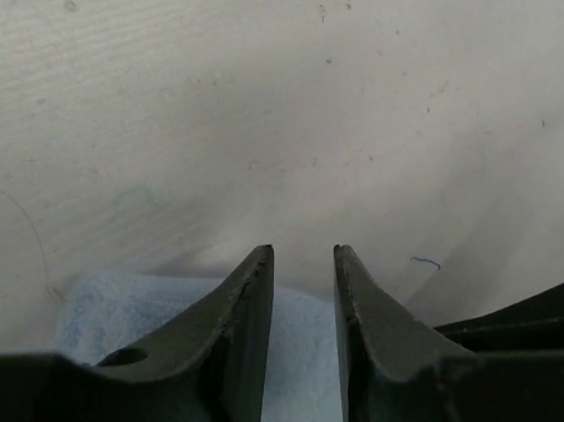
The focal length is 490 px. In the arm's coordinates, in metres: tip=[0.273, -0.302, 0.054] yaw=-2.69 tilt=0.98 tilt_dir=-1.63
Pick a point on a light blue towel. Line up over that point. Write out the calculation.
Light blue towel: at (114, 309)
Spot straight below the gripper: (238, 234)
Gap right in the picture ≈ -0.045 m
Gap up in the picture ≈ -0.020 m
Picture right, in the arm's axes = (cos(yaw), sin(yaw)) = (cos(-2.69), sin(-2.69)) = (-0.900, -0.436)
Picture up, in the arm's axes = (-sin(yaw), cos(yaw)) = (0.436, -0.900)
Move = gap right × picture right + gap up × picture up = -0.045 × (-0.900, -0.436) + (-0.020) × (0.436, -0.900) = (0.032, 0.038) m
Goal = tip + move = (0.273, -0.302) + (0.032, 0.038) = (0.305, -0.264) m
Distance to move = √(0.032² + 0.038²) = 0.050 m
Lined up before moving (within 0.02 m)? 0.050 ≥ 0.02, so no
